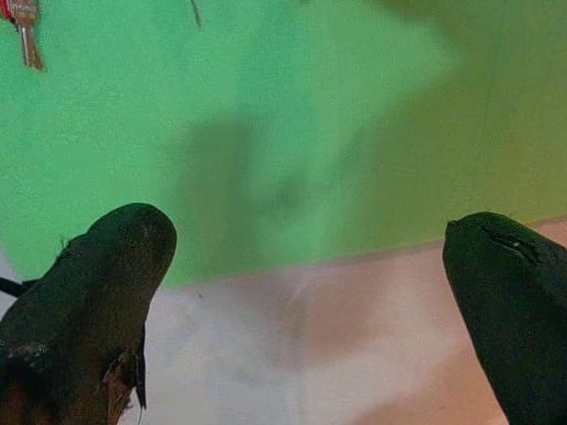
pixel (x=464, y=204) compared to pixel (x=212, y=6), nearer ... pixel (x=212, y=6)
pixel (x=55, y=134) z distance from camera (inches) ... 11.9
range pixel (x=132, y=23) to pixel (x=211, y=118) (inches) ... 3.2
